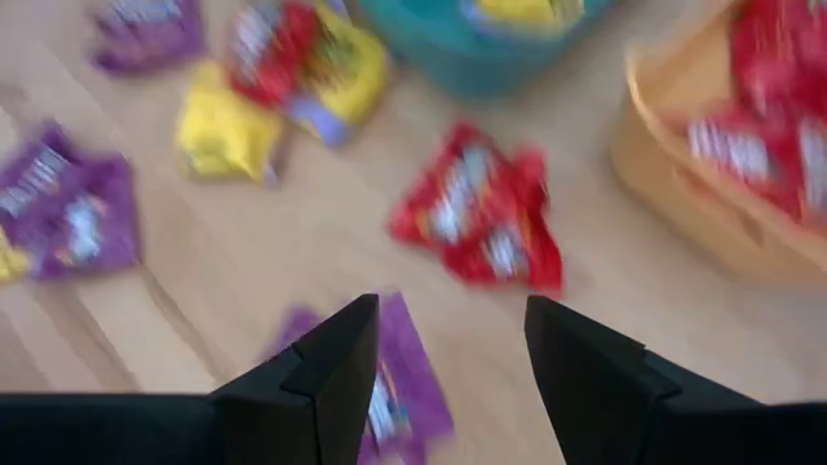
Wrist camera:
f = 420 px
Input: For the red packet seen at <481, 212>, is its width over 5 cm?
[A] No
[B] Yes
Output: B
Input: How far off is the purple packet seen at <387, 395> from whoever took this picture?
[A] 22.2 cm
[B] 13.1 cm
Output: A
